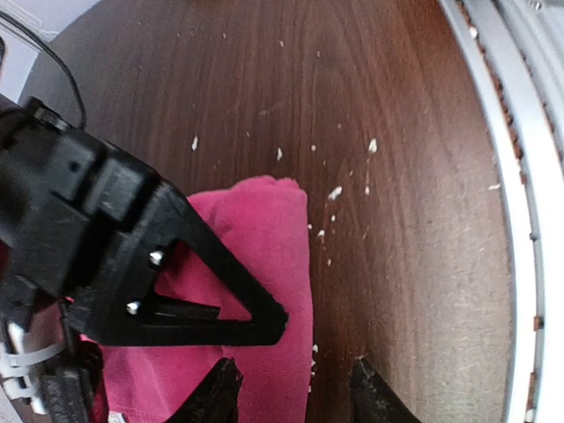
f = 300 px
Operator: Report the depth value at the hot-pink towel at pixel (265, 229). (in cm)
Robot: The hot-pink towel at pixel (265, 229) lies at roughly 13.2 centimeters from the camera.
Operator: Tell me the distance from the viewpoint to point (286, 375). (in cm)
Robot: Relative to the camera, point (286, 375) sits at a depth of 13.2 centimeters.
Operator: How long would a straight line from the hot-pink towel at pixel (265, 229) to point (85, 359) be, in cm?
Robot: The 3D distance between the hot-pink towel at pixel (265, 229) and point (85, 359) comes to 10.7 centimeters.
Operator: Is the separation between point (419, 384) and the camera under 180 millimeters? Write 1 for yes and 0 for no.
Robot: 1
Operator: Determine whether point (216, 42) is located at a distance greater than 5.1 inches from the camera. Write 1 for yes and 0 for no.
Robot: 1
